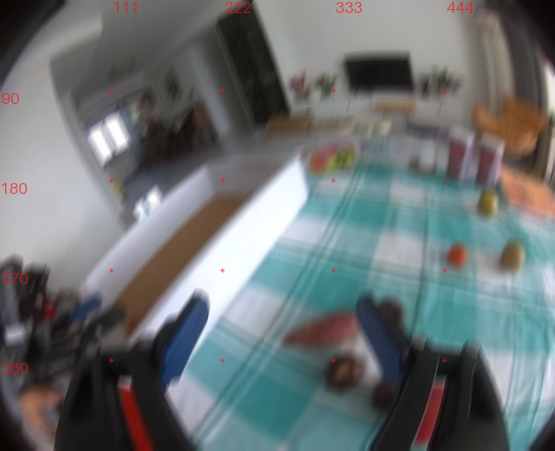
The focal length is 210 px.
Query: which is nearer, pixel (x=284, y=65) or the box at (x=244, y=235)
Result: the box at (x=244, y=235)
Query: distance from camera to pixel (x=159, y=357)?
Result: 64 millimeters
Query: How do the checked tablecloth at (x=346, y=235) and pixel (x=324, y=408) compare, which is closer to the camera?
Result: pixel (x=324, y=408)
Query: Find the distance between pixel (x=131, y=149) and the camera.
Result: 4059 millimeters
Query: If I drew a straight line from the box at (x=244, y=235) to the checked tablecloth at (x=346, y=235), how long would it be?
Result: 170 millimeters
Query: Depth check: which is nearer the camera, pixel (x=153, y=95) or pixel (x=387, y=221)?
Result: pixel (x=387, y=221)
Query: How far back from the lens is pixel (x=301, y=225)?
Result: 401 millimeters
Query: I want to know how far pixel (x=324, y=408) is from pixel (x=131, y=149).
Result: 5950 millimeters
